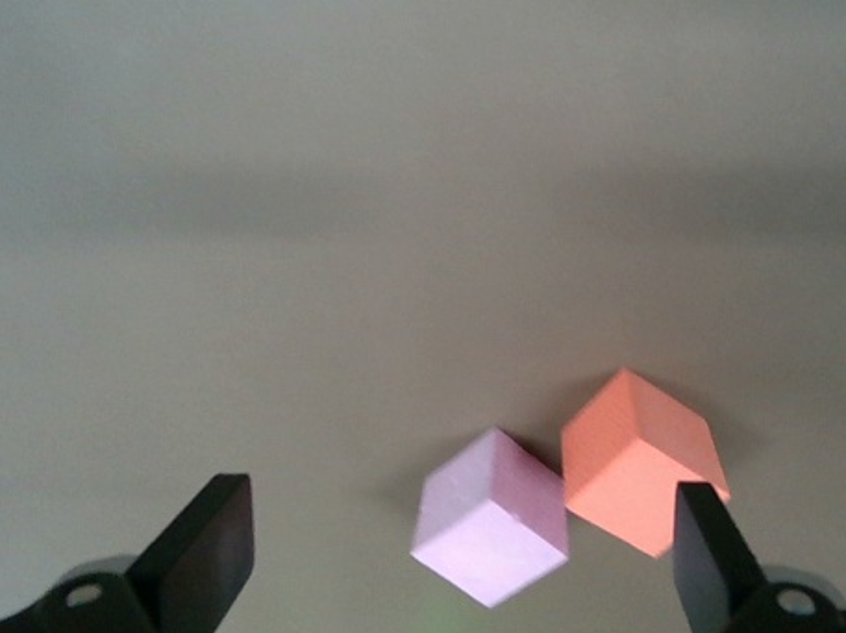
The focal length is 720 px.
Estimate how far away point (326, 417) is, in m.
0.432
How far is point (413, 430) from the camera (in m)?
0.433
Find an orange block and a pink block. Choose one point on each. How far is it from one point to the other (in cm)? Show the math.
Orange block: at (634, 443), depth ≈ 35.6 cm
Pink block: at (493, 533), depth ≈ 38.6 cm
Offset in the image plane ≈ 9.1 cm
Depth offset = 38.6 - 35.6 = 3.0 cm
Straight-line distance = sqrt(offset in the image plane^2 + depth offset^2) = sqrt(9.1^2 + 3.0^2) = 9.6 cm
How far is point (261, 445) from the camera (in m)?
0.444
